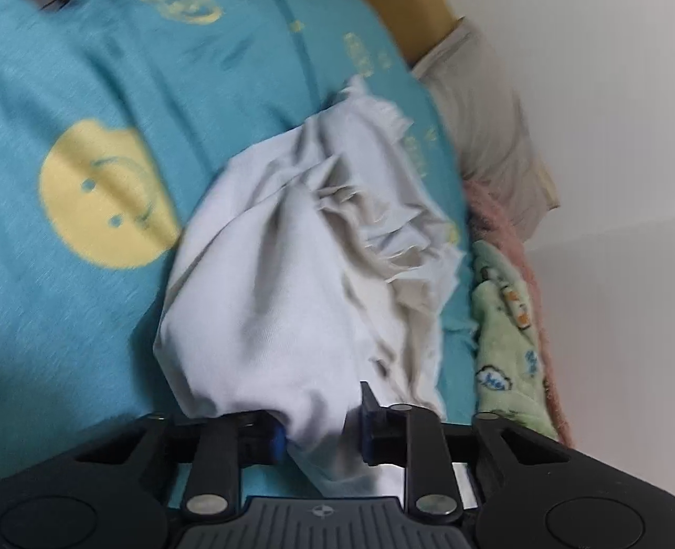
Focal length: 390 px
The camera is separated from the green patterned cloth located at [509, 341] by 73.9cm.
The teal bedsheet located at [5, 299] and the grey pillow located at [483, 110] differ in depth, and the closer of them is the teal bedsheet.
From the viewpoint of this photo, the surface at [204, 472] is 6.8cm away.
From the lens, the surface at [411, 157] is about 62.4cm away.
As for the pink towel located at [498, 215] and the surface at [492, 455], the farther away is the pink towel located at [498, 215].
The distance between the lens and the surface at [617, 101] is 96.1cm.
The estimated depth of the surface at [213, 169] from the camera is 19.8cm.
